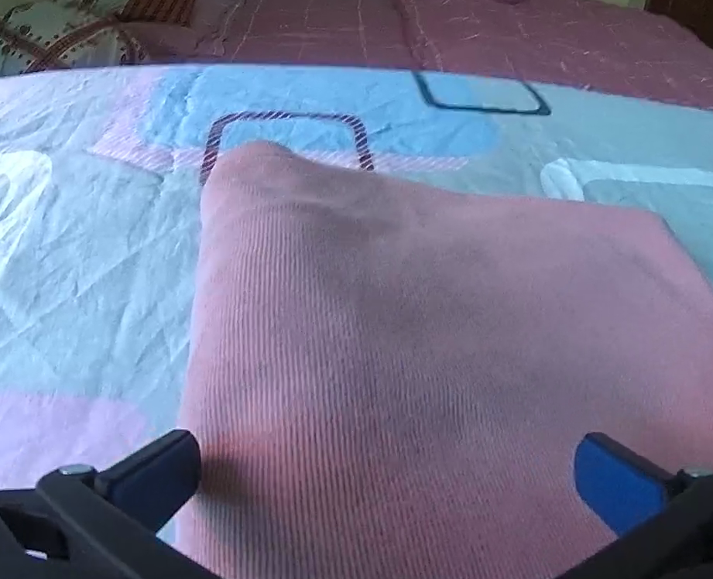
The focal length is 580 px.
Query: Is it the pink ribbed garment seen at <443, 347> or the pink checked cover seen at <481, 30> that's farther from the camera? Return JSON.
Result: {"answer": "pink checked cover"}
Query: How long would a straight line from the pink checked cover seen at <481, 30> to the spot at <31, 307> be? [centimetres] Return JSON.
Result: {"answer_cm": 129.5}
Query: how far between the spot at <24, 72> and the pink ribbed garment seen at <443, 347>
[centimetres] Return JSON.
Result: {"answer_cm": 96.6}
